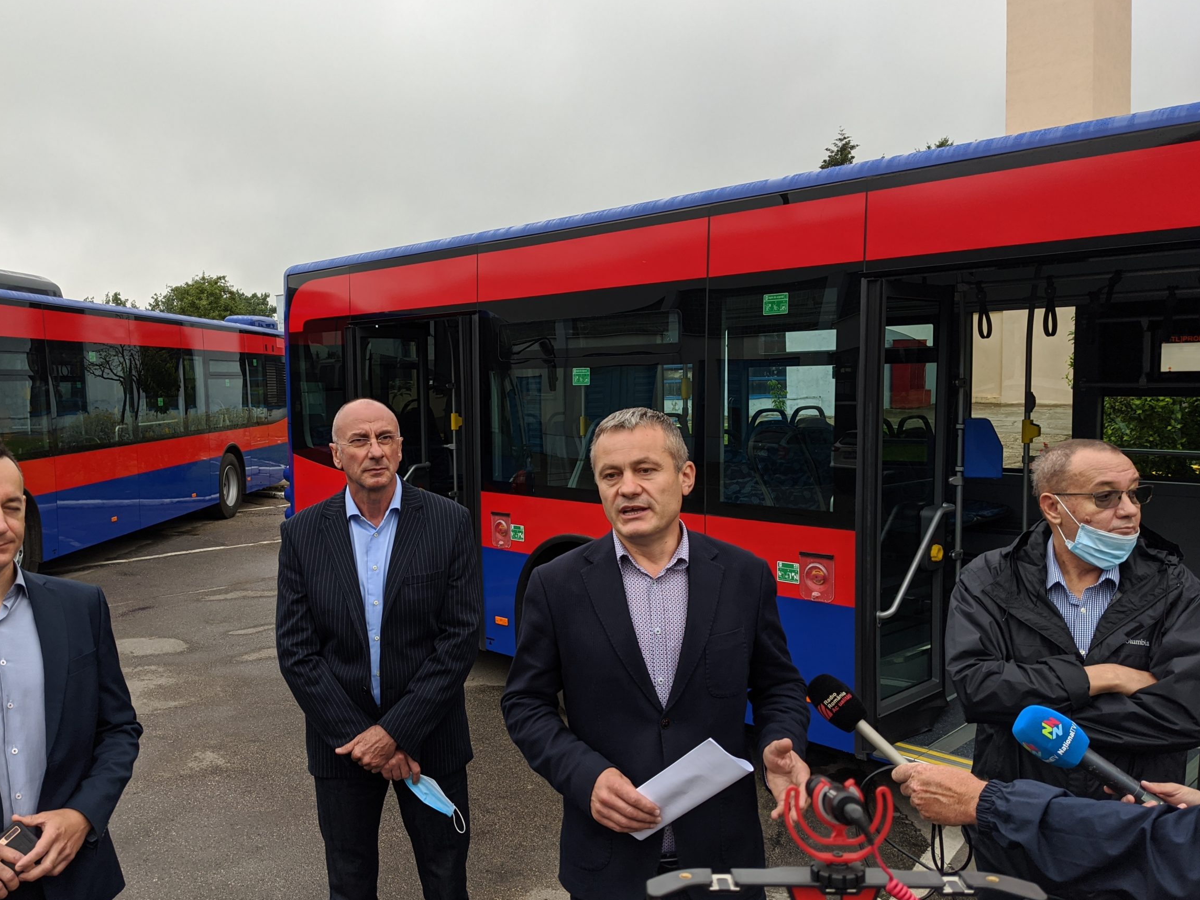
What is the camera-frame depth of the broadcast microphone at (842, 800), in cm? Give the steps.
Edge pixels: (806, 791), (870, 815)
Actual span across the line of sight ≈ 4.8 cm
Span in pixels = √((870 - 806)² + (815 - 791)²) = 68 px
Focal length ≈ 1050 px
Depth = focal length · actual span / span in pixels = 1050 · 4.8 / 68 = 74.1 cm
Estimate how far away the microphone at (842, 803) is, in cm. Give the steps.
Edge pixels: (807, 792), (870, 816)
Actual span across the line of sight ≈ 4.8 cm
Span in pixels = √((870 - 807)² + (816 - 792)²) = 67 px
Depth = focal length · actual span / span in pixels = 1050 · 4.8 / 67 = 75.2 cm
